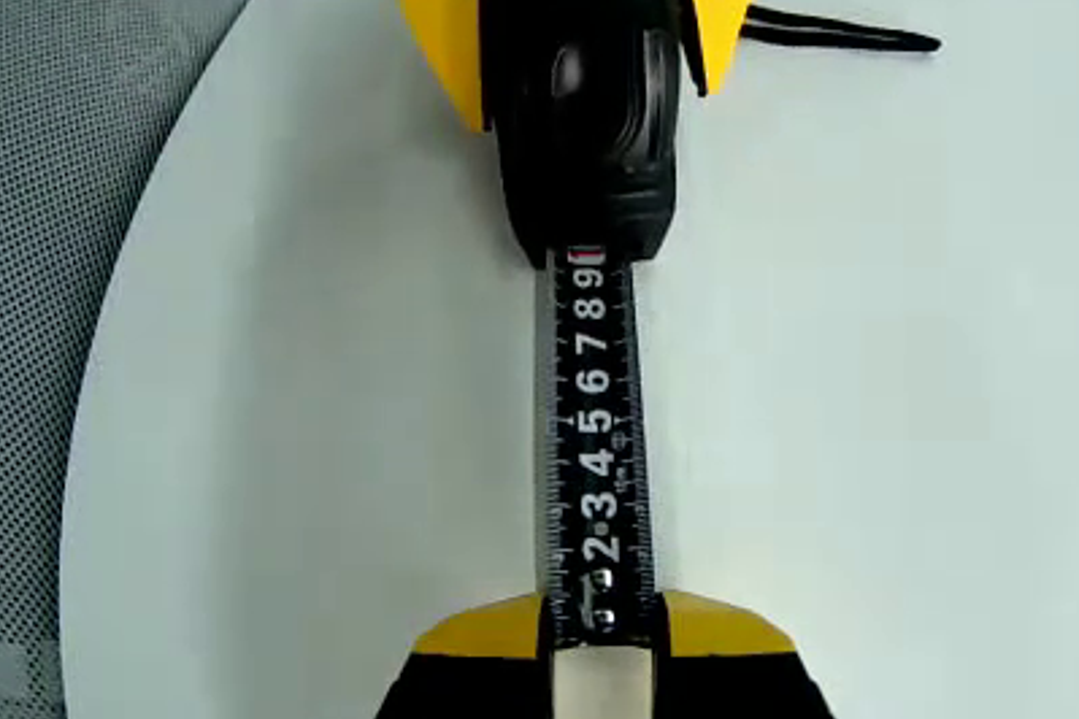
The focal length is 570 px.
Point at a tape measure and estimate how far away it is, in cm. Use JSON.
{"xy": [596, 555], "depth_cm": 11.7}
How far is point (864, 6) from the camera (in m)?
0.22
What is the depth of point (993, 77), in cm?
20.1
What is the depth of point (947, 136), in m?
0.18
